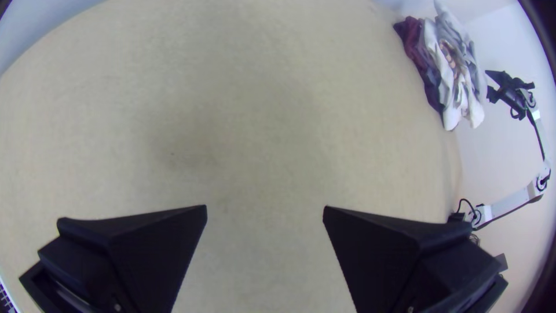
Query: How far away does the surface at (107, 57) sit from the point where this was shot?
A: 0.222 m B: 0.065 m C: 0.147 m D: 0.098 m
Result: C
Query: From the viewpoint of this shot, is the surface at (420, 134) under 0.5 m away?
A: Yes B: No
Result: A
Query: How far off is the surface at (296, 302) from whoever took this picture?
A: 0.193 m B: 0.115 m
Result: A
Query: Estimate, in the real 3D scene, the distance from the surface at (420, 134) to the surface at (370, 250).
A: 0.815 m B: 0.403 m C: 0.099 m D: 0.199 m
Result: B
Query: Is the surface at (330, 283) or the surface at (370, 250) the nearer one?
A: the surface at (330, 283) B: the surface at (370, 250)
Result: B
